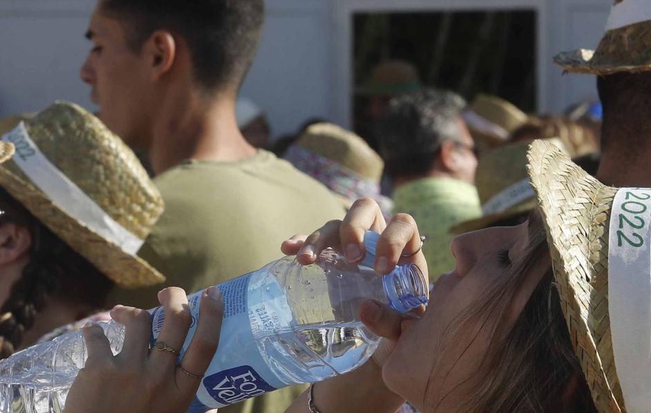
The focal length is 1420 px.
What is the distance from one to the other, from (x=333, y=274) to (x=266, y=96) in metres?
9.74

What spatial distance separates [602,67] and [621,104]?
105 millimetres

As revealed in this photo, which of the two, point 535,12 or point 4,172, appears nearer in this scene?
point 4,172

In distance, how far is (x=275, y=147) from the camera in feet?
33.9

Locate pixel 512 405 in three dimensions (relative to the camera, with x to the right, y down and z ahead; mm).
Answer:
(216, 230, 1632)

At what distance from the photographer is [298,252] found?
6.26 ft

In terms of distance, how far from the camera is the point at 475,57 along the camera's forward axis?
11.7m

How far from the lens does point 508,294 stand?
1685mm

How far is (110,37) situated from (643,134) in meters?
1.76

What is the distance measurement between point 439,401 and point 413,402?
6cm

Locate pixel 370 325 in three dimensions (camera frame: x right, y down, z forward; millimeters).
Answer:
(59, 157, 1859)

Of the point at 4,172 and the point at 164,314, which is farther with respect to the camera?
the point at 4,172

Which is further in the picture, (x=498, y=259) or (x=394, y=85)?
(x=394, y=85)

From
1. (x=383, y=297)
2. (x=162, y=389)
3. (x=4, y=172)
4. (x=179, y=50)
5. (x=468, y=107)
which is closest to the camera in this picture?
(x=162, y=389)

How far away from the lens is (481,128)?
9604 mm

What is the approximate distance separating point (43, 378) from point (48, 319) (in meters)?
0.59

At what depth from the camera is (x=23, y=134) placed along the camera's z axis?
344 cm

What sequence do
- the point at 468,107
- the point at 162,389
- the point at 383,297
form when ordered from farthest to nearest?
the point at 468,107, the point at 383,297, the point at 162,389

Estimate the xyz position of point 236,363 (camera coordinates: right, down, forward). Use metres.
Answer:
(-0.12, 0.20, 1.84)

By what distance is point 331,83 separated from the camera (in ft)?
39.1

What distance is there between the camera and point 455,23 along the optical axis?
11.8 metres

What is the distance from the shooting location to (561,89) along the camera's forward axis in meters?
11.6

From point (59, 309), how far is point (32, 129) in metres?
0.47
